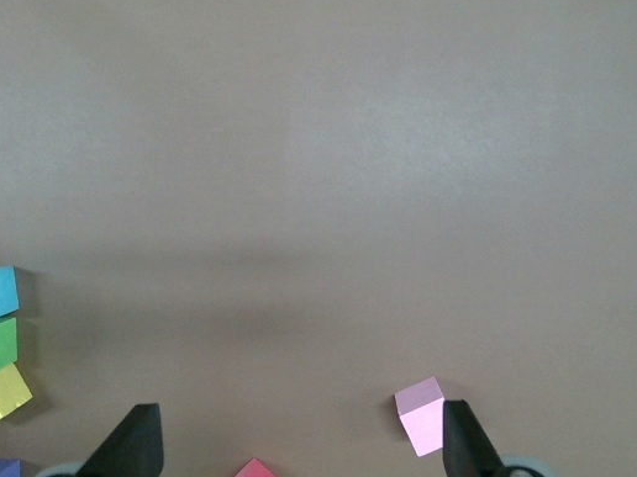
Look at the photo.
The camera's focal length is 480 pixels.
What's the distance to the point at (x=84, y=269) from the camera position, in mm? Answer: 644
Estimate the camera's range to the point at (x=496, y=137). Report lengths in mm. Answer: 601
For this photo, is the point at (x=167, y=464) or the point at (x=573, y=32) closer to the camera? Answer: point at (x=573, y=32)
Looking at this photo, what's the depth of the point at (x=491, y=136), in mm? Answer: 601
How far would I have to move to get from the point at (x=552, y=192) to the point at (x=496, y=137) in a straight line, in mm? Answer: 103
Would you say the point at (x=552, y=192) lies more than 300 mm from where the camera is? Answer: Yes.
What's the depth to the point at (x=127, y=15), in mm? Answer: 606
